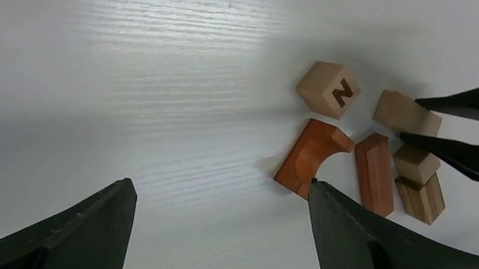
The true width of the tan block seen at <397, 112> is thirty millimetres.
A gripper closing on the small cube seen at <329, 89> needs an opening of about forty millimetres.
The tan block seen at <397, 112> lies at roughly three hundred forty-seven millimetres from the camera.
